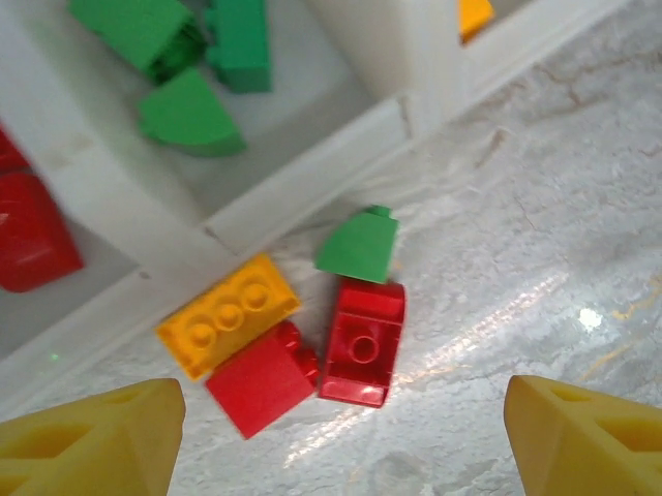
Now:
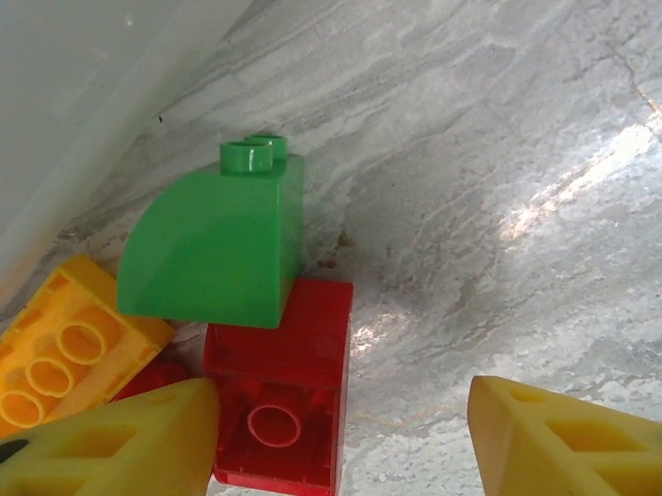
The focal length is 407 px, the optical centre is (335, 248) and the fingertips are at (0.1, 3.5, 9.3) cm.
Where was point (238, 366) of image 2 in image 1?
[355, 309]
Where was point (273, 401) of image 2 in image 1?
[366, 334]
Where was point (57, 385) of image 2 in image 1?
[231, 323]
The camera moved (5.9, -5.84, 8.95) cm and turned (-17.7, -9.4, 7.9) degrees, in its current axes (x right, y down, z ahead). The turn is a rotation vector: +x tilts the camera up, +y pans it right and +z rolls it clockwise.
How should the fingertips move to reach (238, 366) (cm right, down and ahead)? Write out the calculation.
Same point in image 1: (355, 309)
Lens distortion: small
Without the rotation = (355, 309) rotated by (17.7, 9.4, -7.9) degrees = (423, 174)
Disparity in y = 174 - 366 = -192 px
Pixels from centre = 174 - 248 = -74 px
Depth = (focal length × move down - pixels from centre × move ahead) / disparity = (407 × (-5.84) - (-74) × 8.95) / (-192) = (-2376.88 - (-662.3)) / (-192) = -1714.58 / (-192) = 8.9 cm
Right of the camera = (x - centre x) × depth / focal length = (238 - 335) × 8.9 / 407 = -2.1 cm
Down from the camera = (y - centre y) × depth / focal length = (366 - 248) × 8.9 / 407 = 2.6 cm
From the fingertips = (right, down, depth) - fingertips = (-2.1, 2.6, 8.9) - (0.1, 3.5, 9.3) = (-2.2, -0.9, -0.4) cm
Between the fingers? maybe
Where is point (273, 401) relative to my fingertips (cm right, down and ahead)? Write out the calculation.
Same point in image 1: (366, 334)
Lens distortion: small
Without the rotation = (366, 334) rotated by (17.7, 9.4, -7.9) degrees = (437, 198)
Disparity in y = 198 - 401 = -203 px
Pixels from centre = 198 - 248 = -50 px
Depth = (focal length × move down - pixels from centre × move ahead) / disparity = (407 × (-5.84) - (-50) × 8.95) / (-203) = (-2376.88 - (-447.5)) / (-203) = -1929.38 / (-203) = 9.5 cm
Right of the camera = (x - centre x) × depth / focal length = (273 - 335) × 9.5 / 407 = -1.4 cm
Down from the camera = (y - centre y) × depth / focal length = (401 - 248) × 9.5 / 407 = 3.6 cm
From the fingertips = (right, down, depth) - fingertips = (-1.4, 3.6, 9.5) - (0.1, 3.5, 9.3) = (-1.5, 0.1, 0.2) cm
Between the fingers? yes
